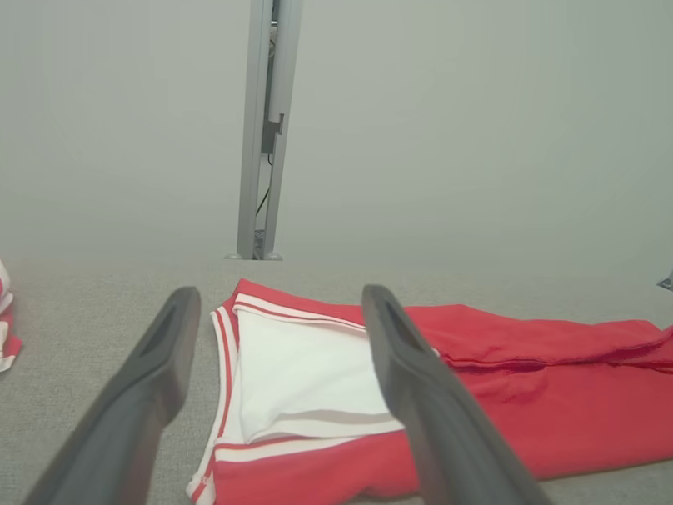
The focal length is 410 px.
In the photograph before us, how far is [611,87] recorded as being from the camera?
799 mm

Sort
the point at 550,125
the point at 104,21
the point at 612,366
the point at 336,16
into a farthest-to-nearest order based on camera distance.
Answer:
the point at 550,125, the point at 336,16, the point at 104,21, the point at 612,366

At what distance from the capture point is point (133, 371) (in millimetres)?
73

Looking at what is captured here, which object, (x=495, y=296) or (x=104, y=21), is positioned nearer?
(x=495, y=296)

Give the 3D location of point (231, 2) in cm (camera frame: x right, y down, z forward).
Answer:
(-15.4, -36.8, 59.1)

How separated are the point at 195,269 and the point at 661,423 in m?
0.410

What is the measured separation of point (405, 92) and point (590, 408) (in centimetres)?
57.3

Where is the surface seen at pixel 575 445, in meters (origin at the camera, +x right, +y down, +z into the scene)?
(0.149, 0.120, 0.262)

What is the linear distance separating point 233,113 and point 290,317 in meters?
0.452

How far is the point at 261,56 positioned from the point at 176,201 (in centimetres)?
27.4

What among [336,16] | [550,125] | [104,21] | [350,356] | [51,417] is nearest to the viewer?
[51,417]

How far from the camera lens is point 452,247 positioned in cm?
86.8

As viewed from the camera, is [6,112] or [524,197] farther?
[524,197]

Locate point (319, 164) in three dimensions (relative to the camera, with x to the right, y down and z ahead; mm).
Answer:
(-31, -157, 736)

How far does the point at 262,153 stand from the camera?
70.8cm

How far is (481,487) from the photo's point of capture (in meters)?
0.059

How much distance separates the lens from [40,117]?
57.4cm

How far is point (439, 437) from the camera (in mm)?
68

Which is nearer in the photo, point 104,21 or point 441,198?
point 104,21

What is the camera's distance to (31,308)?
307 mm

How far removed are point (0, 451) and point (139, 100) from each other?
552 millimetres

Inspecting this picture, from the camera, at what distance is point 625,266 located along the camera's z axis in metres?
0.985

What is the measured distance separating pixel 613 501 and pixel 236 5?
0.693m
